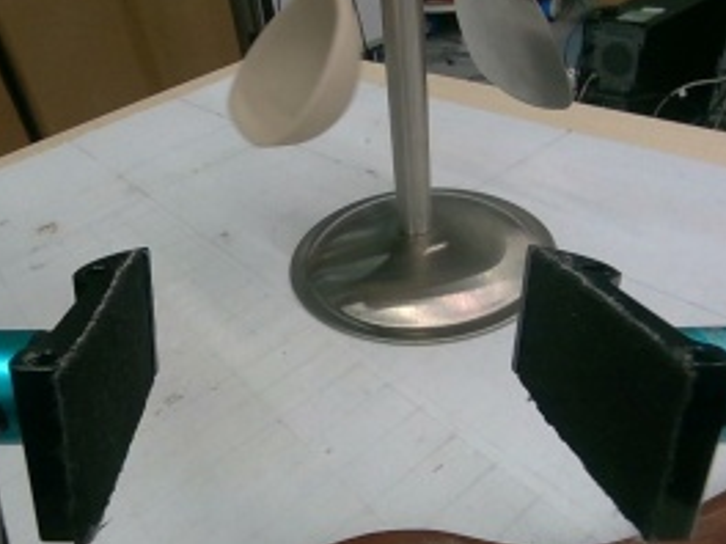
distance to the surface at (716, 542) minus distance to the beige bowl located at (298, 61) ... -9 cm
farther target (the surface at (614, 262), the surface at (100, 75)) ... the surface at (100, 75)
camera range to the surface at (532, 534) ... 22 cm
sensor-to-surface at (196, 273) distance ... 36 cm
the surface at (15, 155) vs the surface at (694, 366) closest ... the surface at (694, 366)
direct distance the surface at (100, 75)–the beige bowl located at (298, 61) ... 177 cm
